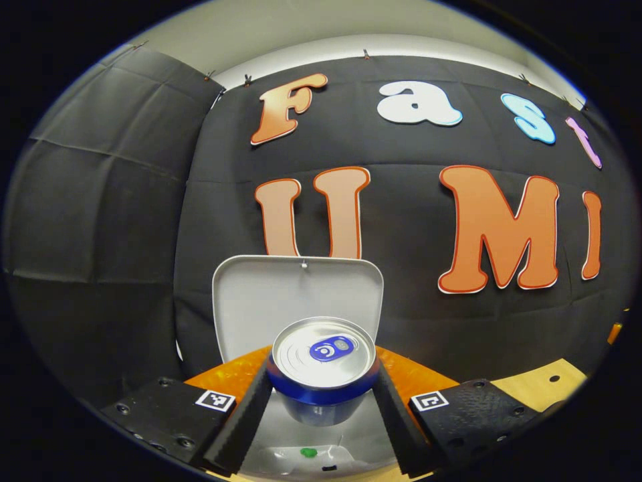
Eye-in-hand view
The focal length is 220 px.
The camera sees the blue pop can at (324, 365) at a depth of 9.1 centimeters.
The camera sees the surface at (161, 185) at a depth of 54.0 centimeters.
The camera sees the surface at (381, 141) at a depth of 45.8 centimeters.
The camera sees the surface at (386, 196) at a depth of 44.5 centimeters.
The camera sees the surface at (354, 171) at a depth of 45.9 centimeters.
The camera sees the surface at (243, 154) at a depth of 58.9 centimeters.
